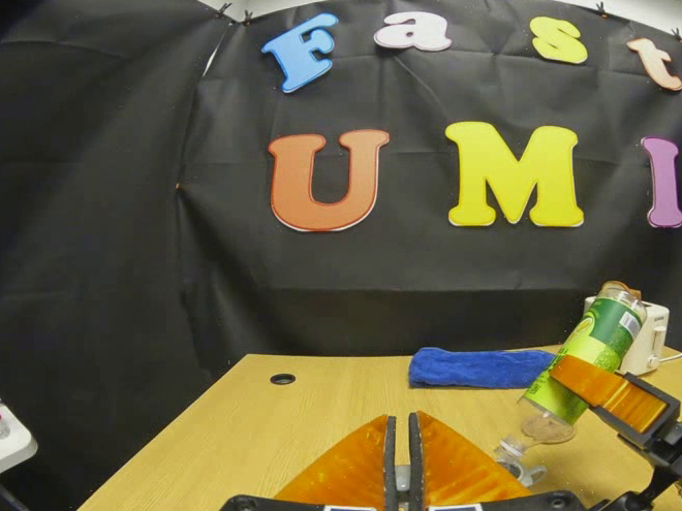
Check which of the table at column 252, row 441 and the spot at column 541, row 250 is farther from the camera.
The spot at column 541, row 250.
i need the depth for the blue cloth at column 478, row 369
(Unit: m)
About 0.540m.
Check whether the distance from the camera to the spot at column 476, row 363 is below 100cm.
Yes.
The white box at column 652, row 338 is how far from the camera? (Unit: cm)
About 38.6cm.
